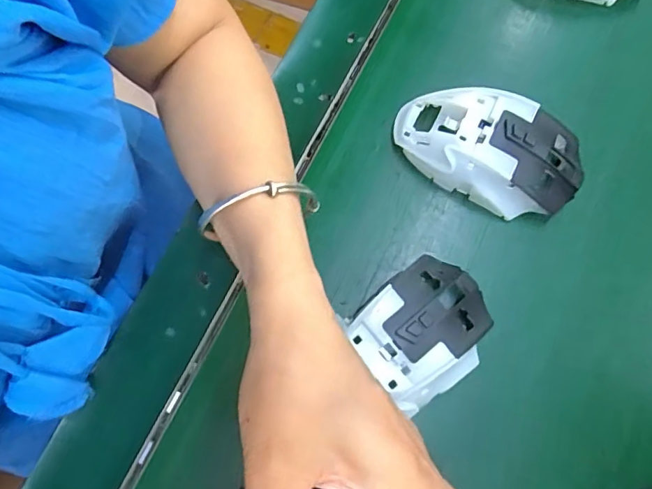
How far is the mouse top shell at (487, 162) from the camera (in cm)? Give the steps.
Edges: (402, 106), (576, 194)
Actual size: about 12.3 cm
Size in the image = sqrt((576 - 402)^2 + (194 - 106)^2) = 195 px
Focal length: about 490 px
Depth = focal length * actual size / size in the image = 490 * 12.3 / 195 = 30.9 cm
